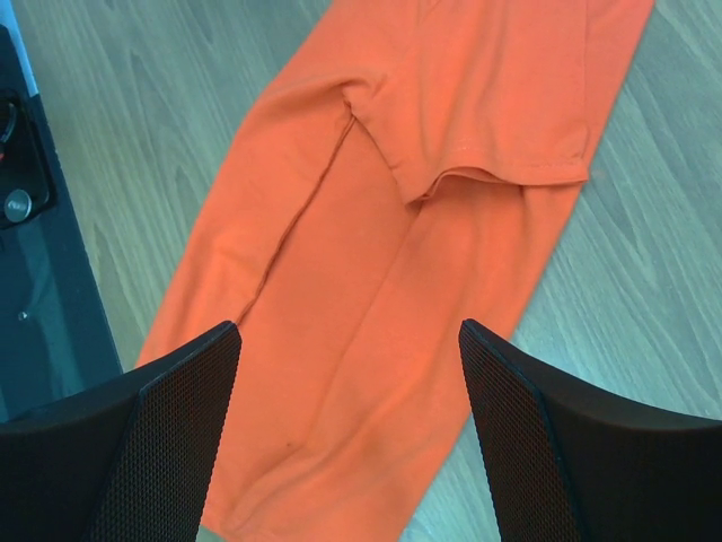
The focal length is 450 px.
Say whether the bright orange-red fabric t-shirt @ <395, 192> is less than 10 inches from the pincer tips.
yes
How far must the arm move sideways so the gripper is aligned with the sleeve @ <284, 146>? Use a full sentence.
The sideways correction needed to align the end effector with the sleeve @ <284, 146> is 2.1 inches to the left.
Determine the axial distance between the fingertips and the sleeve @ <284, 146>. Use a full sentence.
Only counting the approach direction, the sleeve @ <284, 146> is forward of the fingertip plane by 8.4 inches.
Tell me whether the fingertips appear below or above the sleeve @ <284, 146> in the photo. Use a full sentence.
In the photo, the fingertips are below the sleeve @ <284, 146>.
